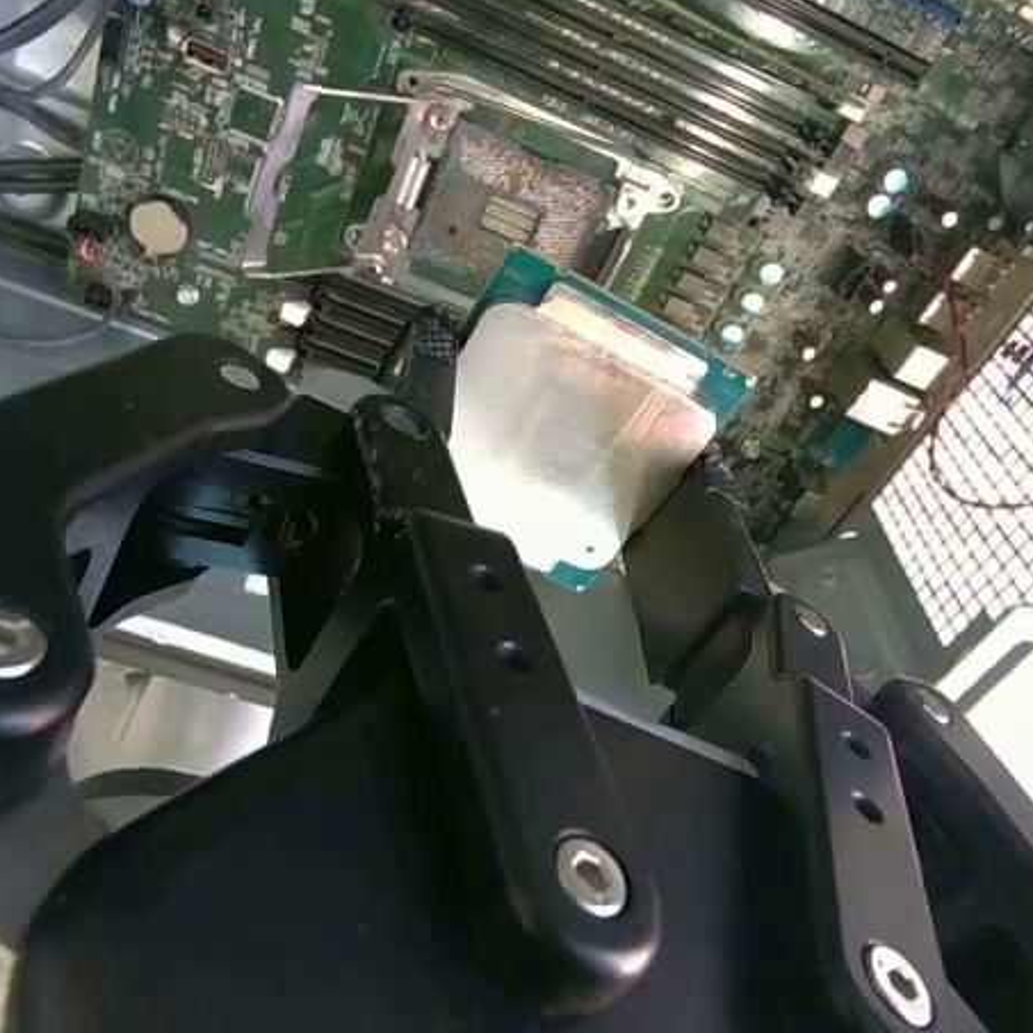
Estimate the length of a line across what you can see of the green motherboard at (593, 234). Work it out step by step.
True size ≈ 32.2 cm
Opposite edges: (78, 234), (1013, 234)
Size in the image = 1013 - 78 = 935 px
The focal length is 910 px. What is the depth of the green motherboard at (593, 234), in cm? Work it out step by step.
Depth = focal length · true size / size in the image = 910 · 32.2 / 935 = 31.3 cm
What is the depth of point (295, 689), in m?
0.100
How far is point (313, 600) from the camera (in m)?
0.106
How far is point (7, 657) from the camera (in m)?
0.061
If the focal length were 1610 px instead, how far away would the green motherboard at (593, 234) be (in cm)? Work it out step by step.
Depth = focal length · true size / size in the image = 1610 · 32.2 / 935 = 55.4 cm
